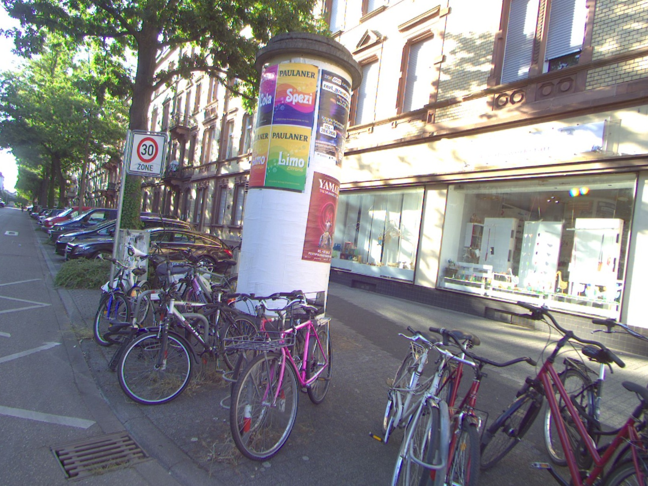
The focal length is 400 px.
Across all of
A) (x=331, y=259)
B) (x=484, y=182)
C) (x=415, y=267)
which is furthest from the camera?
(x=415, y=267)

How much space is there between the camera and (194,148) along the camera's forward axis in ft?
94.9

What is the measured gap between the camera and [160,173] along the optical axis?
239 inches

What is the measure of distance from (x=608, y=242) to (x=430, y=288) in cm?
407

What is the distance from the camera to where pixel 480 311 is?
961 cm

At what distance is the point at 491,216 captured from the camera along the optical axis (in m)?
12.1

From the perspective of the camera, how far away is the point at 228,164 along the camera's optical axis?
2293 centimetres

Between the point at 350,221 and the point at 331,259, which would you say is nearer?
the point at 331,259

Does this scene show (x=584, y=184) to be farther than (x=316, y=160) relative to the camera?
Yes

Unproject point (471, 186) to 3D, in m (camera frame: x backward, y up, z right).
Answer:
(-11.33, 1.51, 4.14)

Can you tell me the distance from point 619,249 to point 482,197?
397cm

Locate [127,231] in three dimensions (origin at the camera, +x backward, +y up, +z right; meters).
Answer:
(-8.05, 0.22, -4.00)

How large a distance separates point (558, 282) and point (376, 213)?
224 inches

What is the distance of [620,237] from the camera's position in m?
8.23

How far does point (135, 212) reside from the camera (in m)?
9.73

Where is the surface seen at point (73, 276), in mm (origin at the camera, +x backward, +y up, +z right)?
(-8553, -686, -5439)

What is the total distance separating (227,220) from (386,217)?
11.9m

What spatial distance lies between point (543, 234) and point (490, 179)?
5.77 feet

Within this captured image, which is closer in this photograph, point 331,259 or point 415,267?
point 331,259

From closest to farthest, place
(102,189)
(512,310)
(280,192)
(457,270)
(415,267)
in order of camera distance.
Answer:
(280,192) < (512,310) < (457,270) < (415,267) < (102,189)

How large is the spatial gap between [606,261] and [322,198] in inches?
256

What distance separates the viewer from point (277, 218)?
5569 mm

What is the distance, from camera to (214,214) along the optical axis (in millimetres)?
23919
